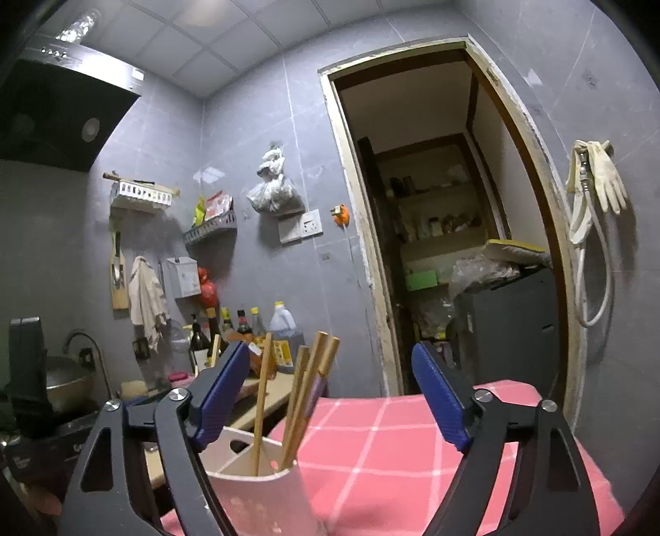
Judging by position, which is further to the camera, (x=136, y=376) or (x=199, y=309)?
(x=199, y=309)

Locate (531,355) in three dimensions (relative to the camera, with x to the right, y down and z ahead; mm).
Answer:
(962, 376, 864)

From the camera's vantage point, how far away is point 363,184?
0.852 meters

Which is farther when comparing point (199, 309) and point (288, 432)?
point (199, 309)

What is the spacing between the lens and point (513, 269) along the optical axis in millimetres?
998

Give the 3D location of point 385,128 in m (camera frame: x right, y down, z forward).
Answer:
(0.484, -1.242, 1.840)

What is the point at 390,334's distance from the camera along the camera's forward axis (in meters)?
0.795

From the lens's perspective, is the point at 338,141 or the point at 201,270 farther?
the point at 201,270

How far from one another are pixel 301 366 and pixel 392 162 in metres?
2.222

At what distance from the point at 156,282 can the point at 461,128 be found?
7.626ft

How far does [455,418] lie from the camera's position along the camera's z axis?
73mm

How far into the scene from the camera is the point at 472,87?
109.7 cm

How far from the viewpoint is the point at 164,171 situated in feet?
3.043

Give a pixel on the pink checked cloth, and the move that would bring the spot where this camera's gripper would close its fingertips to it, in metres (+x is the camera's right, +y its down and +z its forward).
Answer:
(392, 437), offset (0.098, 0.211, 0.192)

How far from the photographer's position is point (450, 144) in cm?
179.3

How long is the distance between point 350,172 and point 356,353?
24.67 inches

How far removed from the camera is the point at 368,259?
822mm

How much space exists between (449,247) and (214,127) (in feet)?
6.158
